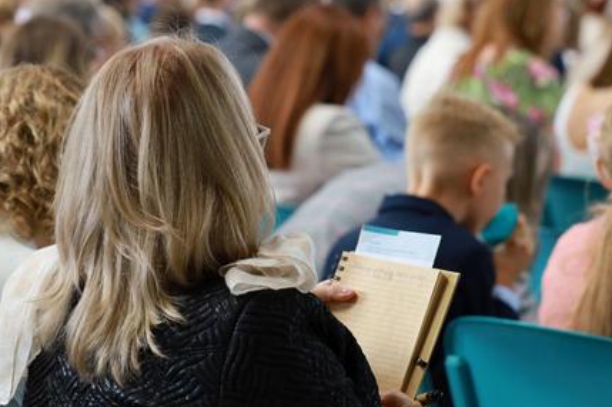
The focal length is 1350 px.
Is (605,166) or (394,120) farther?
(394,120)

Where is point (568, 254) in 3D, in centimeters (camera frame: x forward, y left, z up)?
(294, -57, -11)

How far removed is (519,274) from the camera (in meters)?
3.55

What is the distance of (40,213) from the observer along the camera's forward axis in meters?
2.41

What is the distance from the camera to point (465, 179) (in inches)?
119

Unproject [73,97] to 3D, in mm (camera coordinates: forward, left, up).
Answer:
(2526, 437, 198)

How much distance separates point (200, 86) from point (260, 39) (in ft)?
14.9

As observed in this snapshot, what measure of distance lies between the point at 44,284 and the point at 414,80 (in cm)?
518

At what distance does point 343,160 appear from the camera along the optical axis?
4643 mm

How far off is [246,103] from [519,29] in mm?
4300

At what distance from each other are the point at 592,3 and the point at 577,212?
580cm

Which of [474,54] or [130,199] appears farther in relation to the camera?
[474,54]

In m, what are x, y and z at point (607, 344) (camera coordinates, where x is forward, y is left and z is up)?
(2.38, -0.53, -0.25)

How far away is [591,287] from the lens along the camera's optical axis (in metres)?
2.72

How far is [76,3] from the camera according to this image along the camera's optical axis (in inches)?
231

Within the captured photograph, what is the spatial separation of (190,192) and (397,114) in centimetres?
489

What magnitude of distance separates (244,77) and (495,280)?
109 inches

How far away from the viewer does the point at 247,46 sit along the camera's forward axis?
20.1 ft

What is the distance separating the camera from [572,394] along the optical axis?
8.27 feet

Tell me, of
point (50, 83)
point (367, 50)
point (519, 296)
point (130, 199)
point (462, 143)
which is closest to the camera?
point (130, 199)

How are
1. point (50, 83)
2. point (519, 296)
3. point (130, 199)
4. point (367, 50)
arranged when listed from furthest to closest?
1. point (367, 50)
2. point (519, 296)
3. point (50, 83)
4. point (130, 199)

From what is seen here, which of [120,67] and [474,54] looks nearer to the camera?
[120,67]

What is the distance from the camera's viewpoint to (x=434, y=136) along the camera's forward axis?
3032 millimetres
